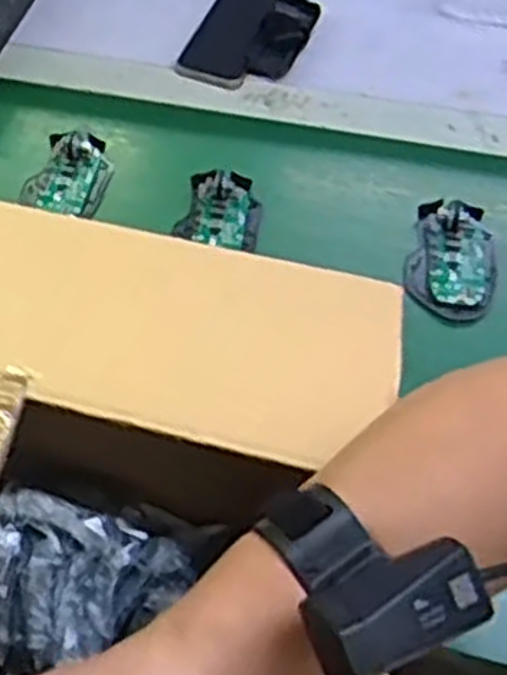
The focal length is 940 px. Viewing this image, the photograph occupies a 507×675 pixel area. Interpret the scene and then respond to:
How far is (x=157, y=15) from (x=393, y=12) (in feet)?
0.825

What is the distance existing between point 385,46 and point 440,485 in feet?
2.183

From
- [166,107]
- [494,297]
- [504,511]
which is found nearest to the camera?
[504,511]

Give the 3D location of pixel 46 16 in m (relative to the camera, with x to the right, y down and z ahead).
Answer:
(-0.220, -0.345, 0.963)

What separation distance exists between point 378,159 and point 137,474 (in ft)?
1.454

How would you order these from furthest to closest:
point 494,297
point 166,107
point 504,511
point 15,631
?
1. point 166,107
2. point 494,297
3. point 15,631
4. point 504,511

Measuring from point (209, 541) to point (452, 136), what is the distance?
1.671 feet

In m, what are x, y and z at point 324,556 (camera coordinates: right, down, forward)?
(0.027, 0.087, 0.408)

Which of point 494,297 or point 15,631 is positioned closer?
point 15,631

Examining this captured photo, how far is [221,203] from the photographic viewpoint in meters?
0.861

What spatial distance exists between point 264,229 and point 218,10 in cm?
27.9

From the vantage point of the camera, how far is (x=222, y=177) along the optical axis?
86.9 cm

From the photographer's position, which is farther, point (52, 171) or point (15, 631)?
point (52, 171)

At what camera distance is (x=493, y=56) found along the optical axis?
97.0cm

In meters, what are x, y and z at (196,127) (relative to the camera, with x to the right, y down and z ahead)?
(-0.056, -0.207, 0.916)

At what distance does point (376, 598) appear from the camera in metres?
0.383

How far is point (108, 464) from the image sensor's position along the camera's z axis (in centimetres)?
57.5

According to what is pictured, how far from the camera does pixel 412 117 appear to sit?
0.928 meters

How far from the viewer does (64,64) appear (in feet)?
3.128

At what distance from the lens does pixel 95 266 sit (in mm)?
611

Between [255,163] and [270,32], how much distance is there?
0.550 ft

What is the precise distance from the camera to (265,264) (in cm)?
62.8

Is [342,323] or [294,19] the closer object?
[342,323]
